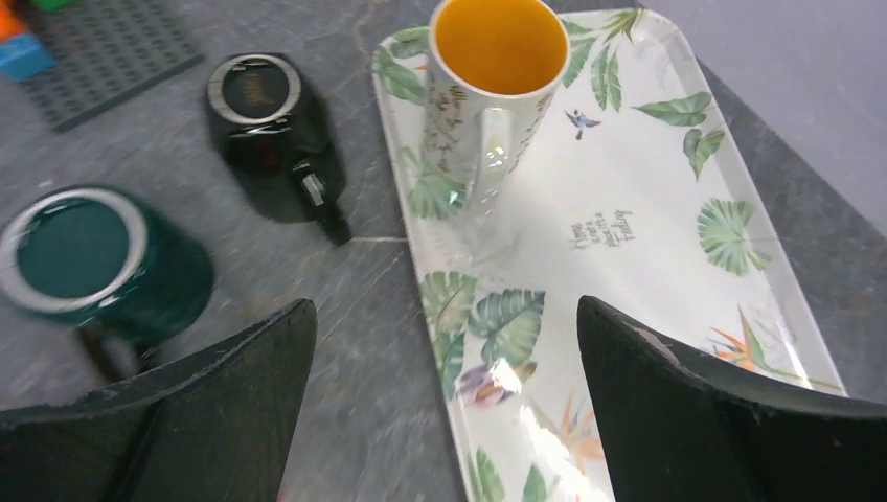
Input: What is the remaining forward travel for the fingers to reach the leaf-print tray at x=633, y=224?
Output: 7.1 in.
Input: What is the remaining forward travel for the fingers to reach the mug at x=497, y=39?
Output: 8.7 in.
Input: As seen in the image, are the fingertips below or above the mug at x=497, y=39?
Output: Below.
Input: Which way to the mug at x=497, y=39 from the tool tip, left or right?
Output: Right.
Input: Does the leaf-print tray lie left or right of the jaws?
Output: Right.
